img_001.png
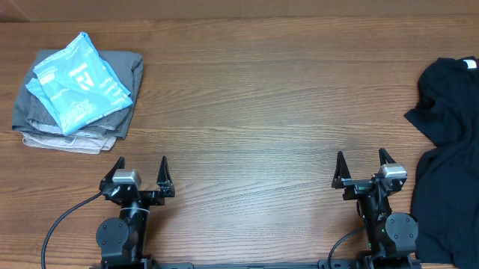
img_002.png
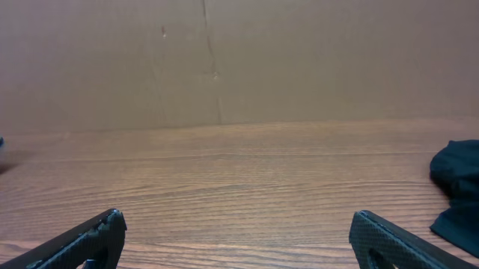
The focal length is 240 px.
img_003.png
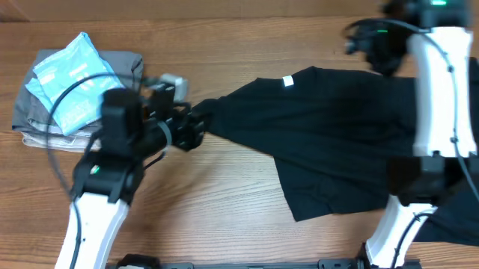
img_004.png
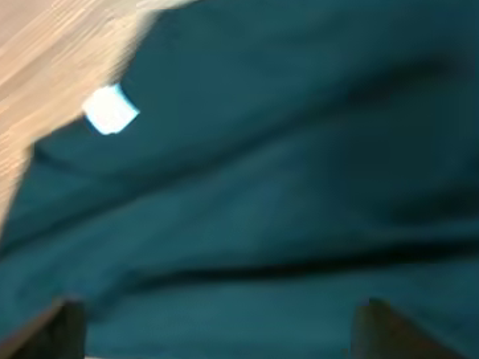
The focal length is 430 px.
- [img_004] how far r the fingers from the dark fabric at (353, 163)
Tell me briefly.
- 248 mm away.
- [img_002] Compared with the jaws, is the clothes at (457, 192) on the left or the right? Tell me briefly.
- Should be right.
